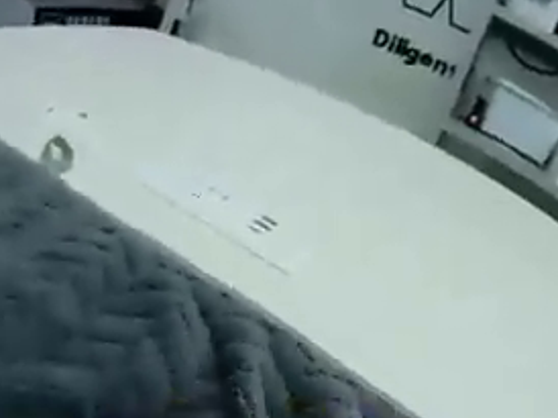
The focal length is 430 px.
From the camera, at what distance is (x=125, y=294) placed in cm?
18.0

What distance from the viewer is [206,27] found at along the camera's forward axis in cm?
259.8

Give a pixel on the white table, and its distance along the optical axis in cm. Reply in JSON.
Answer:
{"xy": [465, 290], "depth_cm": 31.8}

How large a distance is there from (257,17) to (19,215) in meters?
2.585

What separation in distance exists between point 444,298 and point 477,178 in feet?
1.572

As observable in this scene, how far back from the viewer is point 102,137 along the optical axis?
1.116 ft

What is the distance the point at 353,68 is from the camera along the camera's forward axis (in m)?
2.438

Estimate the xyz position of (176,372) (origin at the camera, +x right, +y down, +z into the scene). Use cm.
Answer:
(-3.9, 6.2, 15.3)

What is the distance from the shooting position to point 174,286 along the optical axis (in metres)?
0.196

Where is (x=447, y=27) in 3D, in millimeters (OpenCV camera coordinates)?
(964, -1022, 2151)

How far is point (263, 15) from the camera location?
2.478 metres

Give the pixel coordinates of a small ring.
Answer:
(53,151)

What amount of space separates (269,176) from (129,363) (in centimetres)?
24.8

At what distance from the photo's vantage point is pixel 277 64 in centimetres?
256.7

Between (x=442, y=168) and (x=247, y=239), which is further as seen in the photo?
(x=442, y=168)

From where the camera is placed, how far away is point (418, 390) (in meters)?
0.202

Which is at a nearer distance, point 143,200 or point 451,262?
point 143,200

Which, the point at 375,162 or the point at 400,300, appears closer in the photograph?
the point at 400,300

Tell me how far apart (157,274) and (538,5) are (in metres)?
2.062
